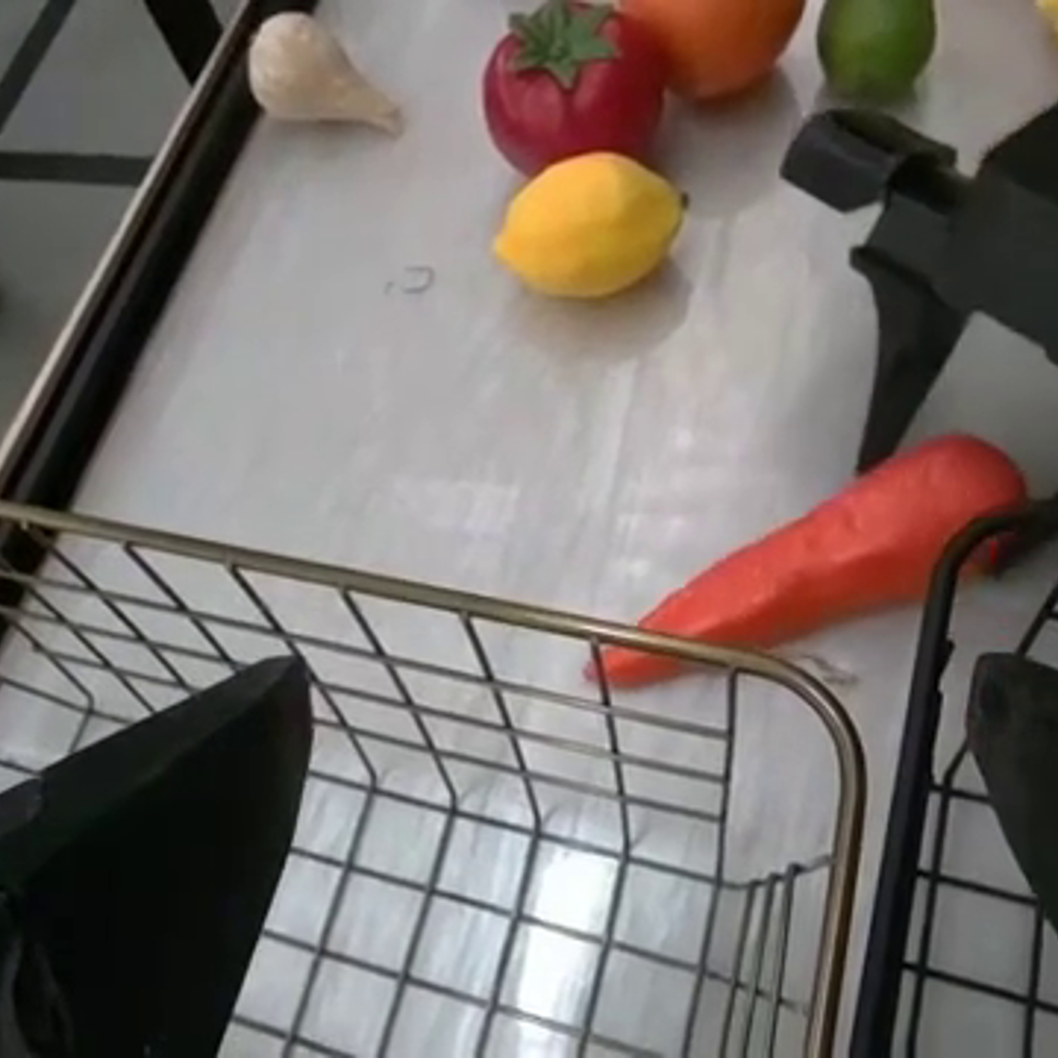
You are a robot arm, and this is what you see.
Operator: With the origin at the yellow lemon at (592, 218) and x increasing to the left in the image, is the orange carrot's x coordinate negative or positive?
Robot: negative
Operator: Scanning the image column by column from right to left, which do you reach first, the yellow lemon or the orange carrot?
Robot: the orange carrot
